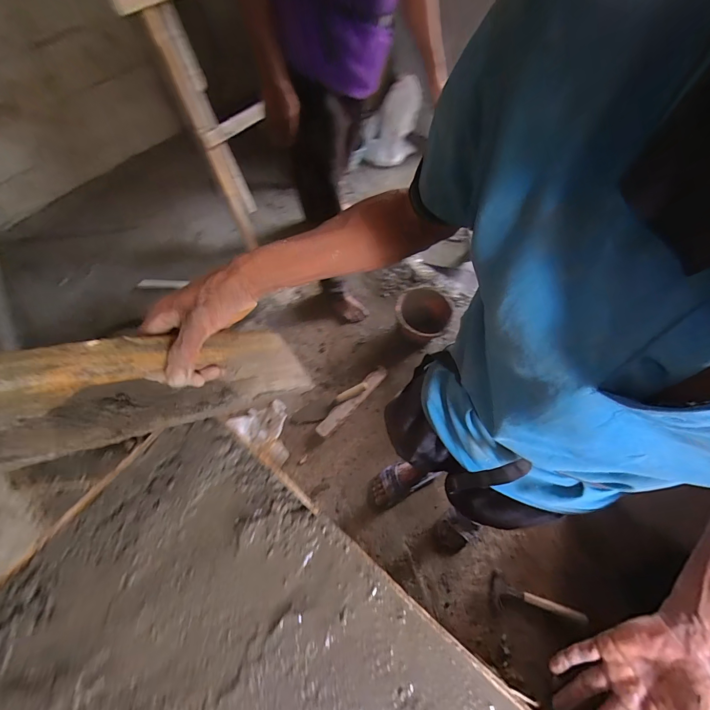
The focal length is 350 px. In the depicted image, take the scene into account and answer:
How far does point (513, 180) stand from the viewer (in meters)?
0.193

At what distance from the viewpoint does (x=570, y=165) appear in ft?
0.577

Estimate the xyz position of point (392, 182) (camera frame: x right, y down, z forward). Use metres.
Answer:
(0.245, -1.128, 2.307)

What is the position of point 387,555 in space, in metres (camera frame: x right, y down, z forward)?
(0.113, 0.692, 1.211)

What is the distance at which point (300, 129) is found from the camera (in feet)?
3.650

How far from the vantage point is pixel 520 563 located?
1.209 metres

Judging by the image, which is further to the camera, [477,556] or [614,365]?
[477,556]

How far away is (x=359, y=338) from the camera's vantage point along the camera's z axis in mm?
1613

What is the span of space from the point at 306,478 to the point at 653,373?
124.7 cm

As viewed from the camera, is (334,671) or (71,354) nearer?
(71,354)

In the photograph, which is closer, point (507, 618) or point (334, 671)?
point (334, 671)

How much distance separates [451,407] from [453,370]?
61 millimetres

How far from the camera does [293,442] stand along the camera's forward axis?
1.390m

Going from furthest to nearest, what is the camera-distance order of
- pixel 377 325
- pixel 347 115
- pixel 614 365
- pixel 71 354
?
pixel 377 325, pixel 347 115, pixel 71 354, pixel 614 365

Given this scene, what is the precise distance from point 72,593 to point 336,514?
3.048ft

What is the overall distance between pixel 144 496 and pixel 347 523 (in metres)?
0.912

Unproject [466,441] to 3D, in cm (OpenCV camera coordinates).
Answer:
(16.7, 12.9, 52.7)

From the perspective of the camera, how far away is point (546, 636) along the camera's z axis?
110.3cm

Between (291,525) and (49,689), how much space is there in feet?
0.992

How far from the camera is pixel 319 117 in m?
1.068

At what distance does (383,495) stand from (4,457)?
1.156 m

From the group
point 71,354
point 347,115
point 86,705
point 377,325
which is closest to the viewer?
point 71,354

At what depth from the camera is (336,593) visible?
435mm
